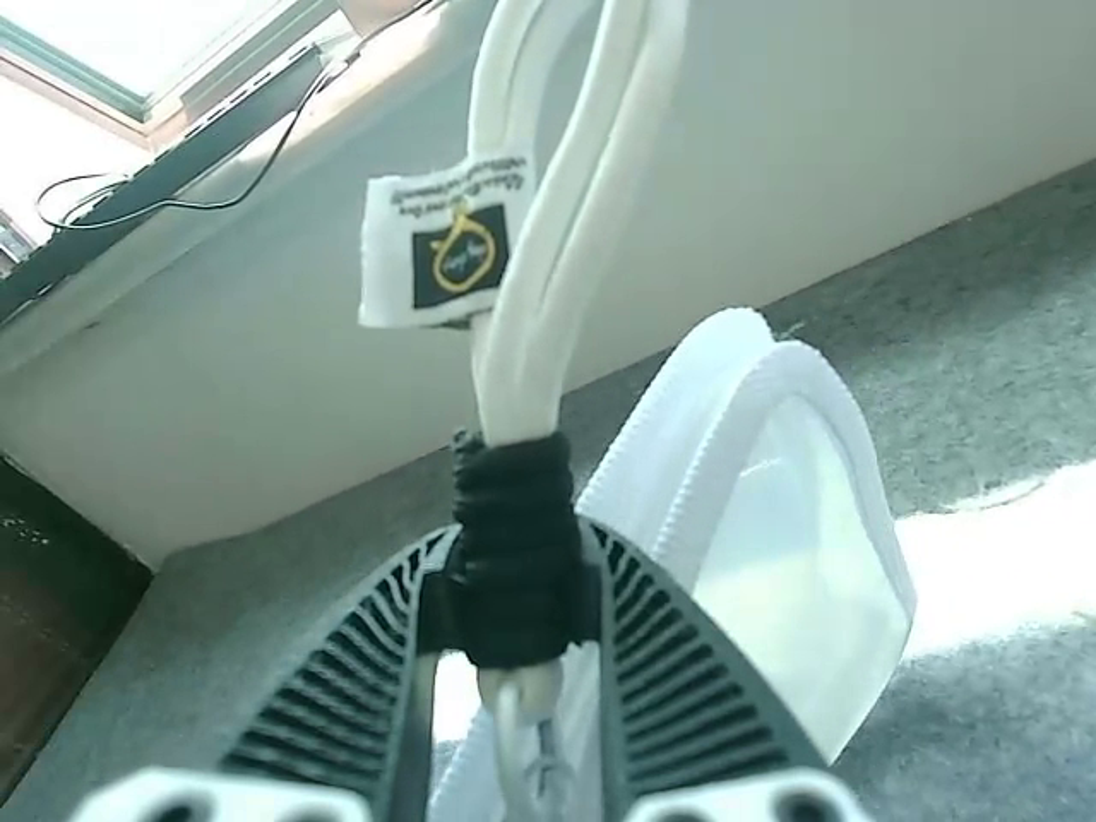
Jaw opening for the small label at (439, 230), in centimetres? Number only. 2.4
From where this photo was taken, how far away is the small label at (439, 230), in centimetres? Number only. 12.2
